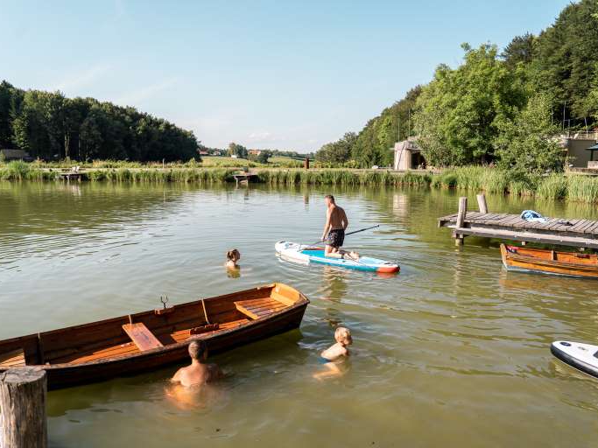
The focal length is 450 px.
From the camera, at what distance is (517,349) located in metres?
8.35

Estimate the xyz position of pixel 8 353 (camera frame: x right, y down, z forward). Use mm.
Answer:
(-4216, 1873, 6457)

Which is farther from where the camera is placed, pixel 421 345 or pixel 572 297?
pixel 572 297

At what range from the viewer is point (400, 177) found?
45.9 metres

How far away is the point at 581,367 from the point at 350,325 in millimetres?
4023

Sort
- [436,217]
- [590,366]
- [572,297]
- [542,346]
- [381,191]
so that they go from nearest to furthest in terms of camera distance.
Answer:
[590,366] → [542,346] → [572,297] → [436,217] → [381,191]

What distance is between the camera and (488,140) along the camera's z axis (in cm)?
4812

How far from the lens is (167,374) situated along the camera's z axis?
7.13 m

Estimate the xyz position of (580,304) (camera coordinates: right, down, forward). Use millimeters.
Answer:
(6695, 1910, 10919)

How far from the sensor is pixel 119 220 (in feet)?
74.7

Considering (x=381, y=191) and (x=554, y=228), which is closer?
(x=554, y=228)

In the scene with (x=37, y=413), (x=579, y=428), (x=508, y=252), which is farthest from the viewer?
(x=508, y=252)

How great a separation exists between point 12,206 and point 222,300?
24514mm

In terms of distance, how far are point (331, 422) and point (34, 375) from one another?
367 centimetres

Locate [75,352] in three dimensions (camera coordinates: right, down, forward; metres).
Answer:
(-3.57, 2.05, 7.14)

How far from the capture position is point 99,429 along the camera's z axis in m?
5.87

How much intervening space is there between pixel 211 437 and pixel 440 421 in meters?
3.05

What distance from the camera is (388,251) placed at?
645 inches

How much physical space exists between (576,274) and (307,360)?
926cm

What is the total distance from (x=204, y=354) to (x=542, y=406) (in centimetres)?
495

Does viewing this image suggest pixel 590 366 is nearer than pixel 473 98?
Yes

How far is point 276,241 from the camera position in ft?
59.3

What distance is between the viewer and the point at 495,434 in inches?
231
